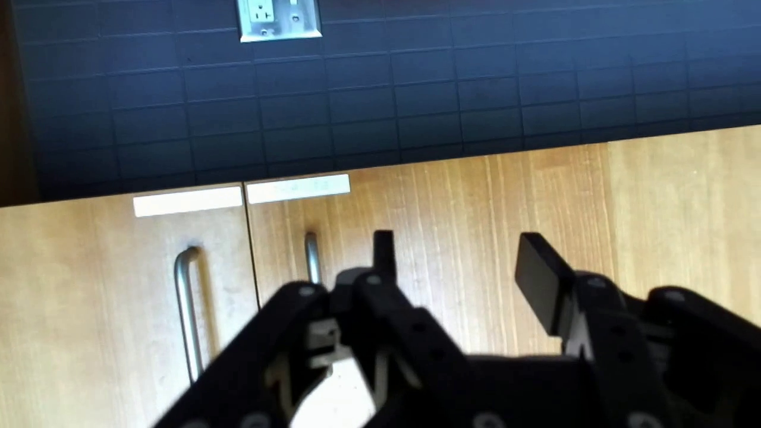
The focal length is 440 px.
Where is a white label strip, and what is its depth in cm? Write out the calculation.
Pixel: (318, 186)
Edge pixels: (247, 194), (349, 182)
Span in the image = √((349 − 247)² + (194 − 182)²) = 103 px
Actual span ≈ 7.7 cm
Distance = focal length × actual span / span in the image = 440 × 7.7 / 103 = 32.9 cm
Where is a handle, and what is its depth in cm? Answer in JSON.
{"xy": [188, 254], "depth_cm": 31.3}
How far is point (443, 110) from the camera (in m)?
0.662
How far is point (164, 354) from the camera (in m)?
0.322
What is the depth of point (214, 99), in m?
0.621
